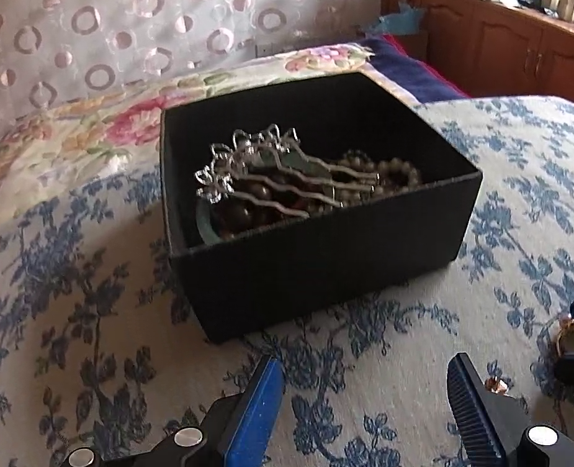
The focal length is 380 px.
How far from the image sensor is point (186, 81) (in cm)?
119.6

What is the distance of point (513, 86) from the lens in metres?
1.278

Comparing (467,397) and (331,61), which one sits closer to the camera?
(467,397)

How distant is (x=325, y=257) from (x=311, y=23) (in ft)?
6.890

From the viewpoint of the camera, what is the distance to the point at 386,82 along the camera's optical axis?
108.7cm

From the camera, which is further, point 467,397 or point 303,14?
point 303,14

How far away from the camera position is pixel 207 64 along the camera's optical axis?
1.903 meters

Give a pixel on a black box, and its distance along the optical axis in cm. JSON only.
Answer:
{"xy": [330, 259], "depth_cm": 14.7}

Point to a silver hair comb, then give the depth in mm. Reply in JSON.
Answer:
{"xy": [267, 173], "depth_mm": 201}

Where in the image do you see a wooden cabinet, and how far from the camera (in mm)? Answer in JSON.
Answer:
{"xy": [533, 40], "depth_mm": 1099}

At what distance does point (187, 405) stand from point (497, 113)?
0.340 meters

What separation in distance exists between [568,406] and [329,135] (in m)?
0.207

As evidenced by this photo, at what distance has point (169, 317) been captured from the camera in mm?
177

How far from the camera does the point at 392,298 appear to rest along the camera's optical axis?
0.171 metres

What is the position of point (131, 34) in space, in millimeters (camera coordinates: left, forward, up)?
(835, 1639, 1001)

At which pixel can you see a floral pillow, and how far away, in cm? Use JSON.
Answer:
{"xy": [131, 117], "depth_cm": 105.6}

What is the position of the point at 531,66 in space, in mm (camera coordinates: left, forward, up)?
(-903, 1159, 683)

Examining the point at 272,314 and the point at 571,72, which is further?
the point at 571,72

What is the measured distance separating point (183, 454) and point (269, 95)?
0.200m

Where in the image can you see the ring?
(571, 337)

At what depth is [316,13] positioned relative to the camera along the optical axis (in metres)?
1.859

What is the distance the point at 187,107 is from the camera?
0.700 ft
